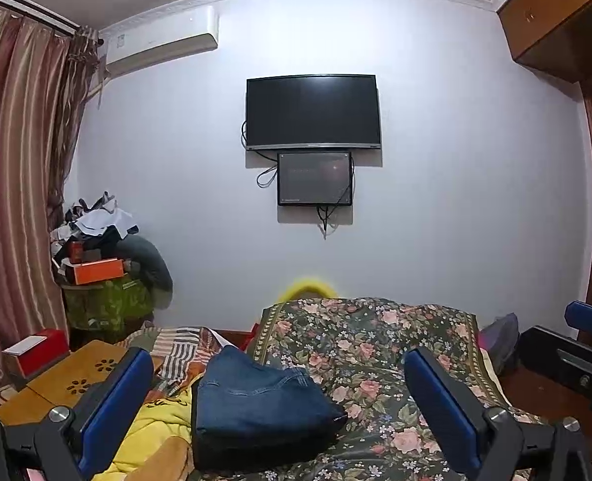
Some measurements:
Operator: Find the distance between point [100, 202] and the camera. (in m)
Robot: ~1.55 m
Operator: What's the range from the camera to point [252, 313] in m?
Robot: ~1.77 m
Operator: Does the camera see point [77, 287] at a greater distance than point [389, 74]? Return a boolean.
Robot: false
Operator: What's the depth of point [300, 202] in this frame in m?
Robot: ~1.59 m
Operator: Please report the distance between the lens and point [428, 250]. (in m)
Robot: ~1.62 m
